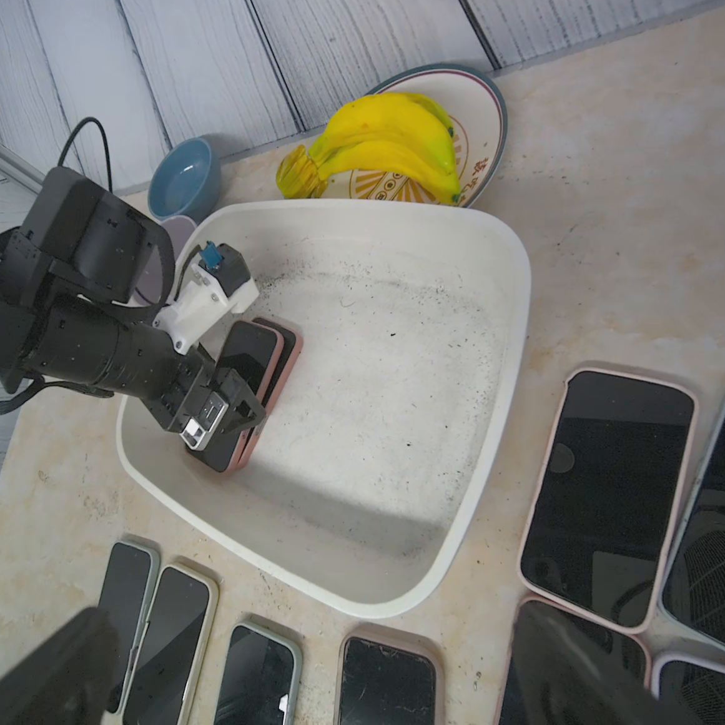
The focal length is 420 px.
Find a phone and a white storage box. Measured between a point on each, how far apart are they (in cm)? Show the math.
Phone: pixel (609, 484), depth ≈ 27.5 cm
White storage box: pixel (397, 283), depth ≈ 39.9 cm
Difference across the image ≈ 18.6 cm
Depth difference = 39.9 - 27.5 = 12.4 cm
Straight-line distance = √(difference across the image² + depth difference²) = √(18.6² + 12.4²) = 22.4 cm
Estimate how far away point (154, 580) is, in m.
0.44
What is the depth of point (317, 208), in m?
0.38
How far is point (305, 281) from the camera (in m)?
0.46
